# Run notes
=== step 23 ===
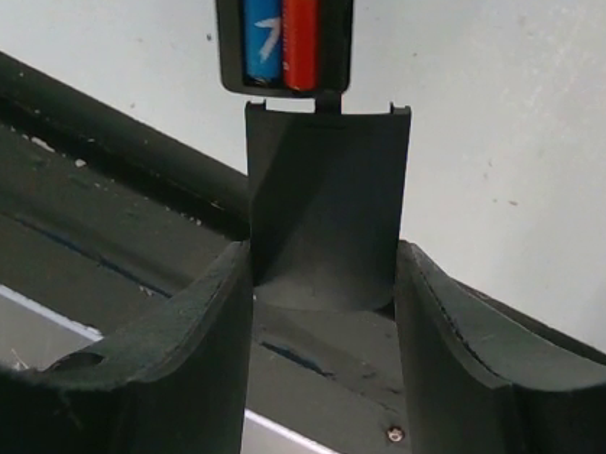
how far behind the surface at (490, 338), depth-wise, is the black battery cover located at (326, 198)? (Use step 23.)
Approximately 0.053 metres
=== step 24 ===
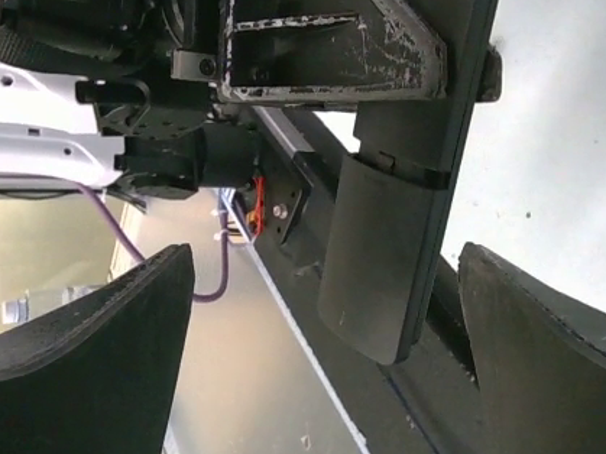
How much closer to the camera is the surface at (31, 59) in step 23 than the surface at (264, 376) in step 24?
0.254 metres
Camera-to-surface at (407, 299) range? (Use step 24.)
Approximately 0.160 metres
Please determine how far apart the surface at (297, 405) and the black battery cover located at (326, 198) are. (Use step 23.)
Approximately 0.276 metres
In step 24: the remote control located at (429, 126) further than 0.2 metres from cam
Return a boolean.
False
